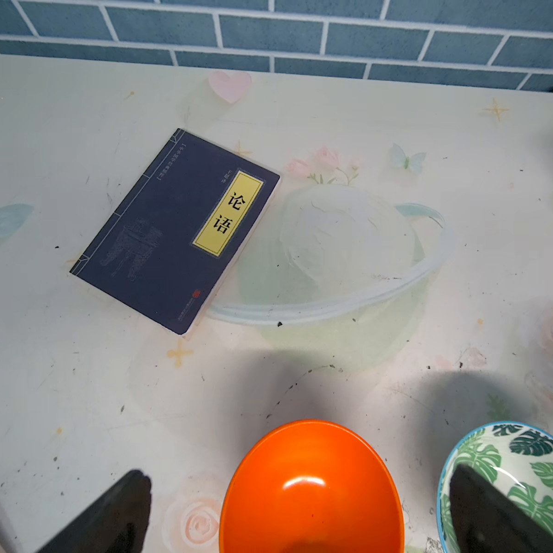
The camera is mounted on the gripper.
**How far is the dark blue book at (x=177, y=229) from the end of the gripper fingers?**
Looks like 26.6 cm.

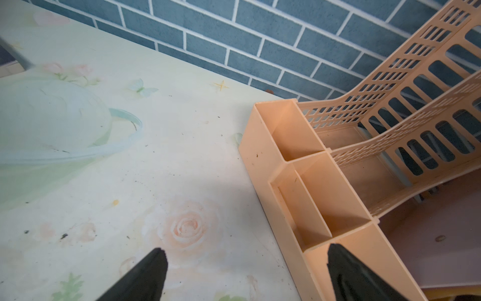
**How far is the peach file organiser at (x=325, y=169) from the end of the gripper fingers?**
Looks like 15.0 cm.

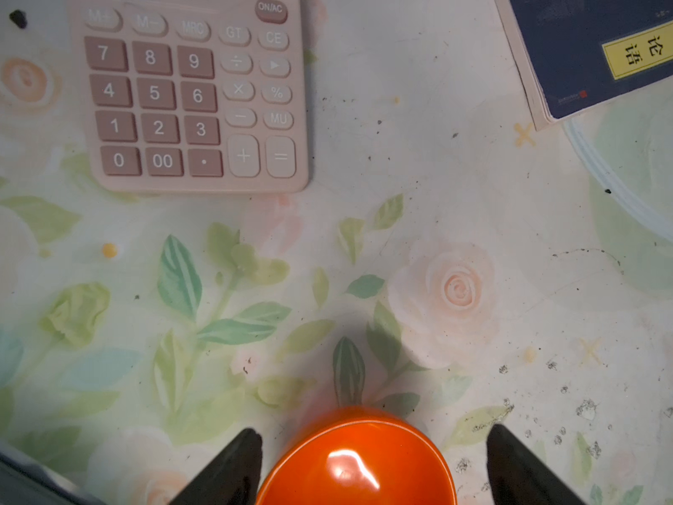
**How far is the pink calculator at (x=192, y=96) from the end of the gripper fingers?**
Looks like 18.2 cm.

